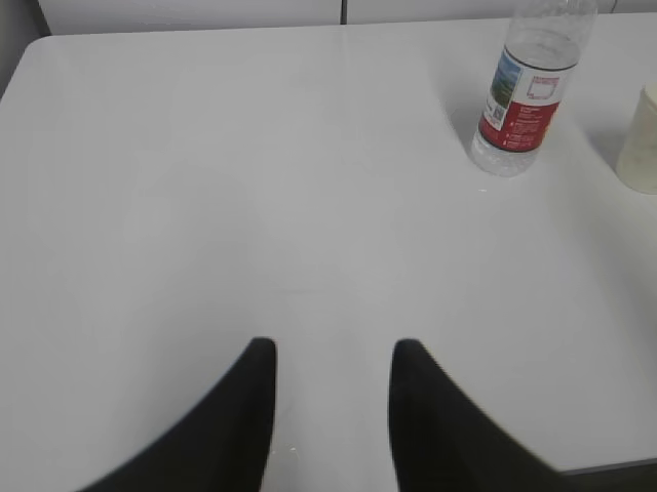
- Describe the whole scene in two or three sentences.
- A mostly bare white tabletop fills the view, with two dark gripper fingers reaching in from the bottom edge. Near the top right stands a clear plastic bottle with a red, white and blue label. A cream-coloured, rounded object is partly visible at the right edge.
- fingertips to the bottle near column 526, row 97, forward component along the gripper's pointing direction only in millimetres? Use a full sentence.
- Looking down the gripper's axis, the fingertips are behind the bottle near column 526, row 97 by 330 millimeters.
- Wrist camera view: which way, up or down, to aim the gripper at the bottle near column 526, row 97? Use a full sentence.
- Seen from the hand camera, aiming at the bottle near column 526, row 97 calls for a shift up.
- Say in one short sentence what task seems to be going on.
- The gripper is open over a mostly empty table, holding nothing, so no specific task is clear yet.
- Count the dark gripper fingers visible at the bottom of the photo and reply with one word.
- Two
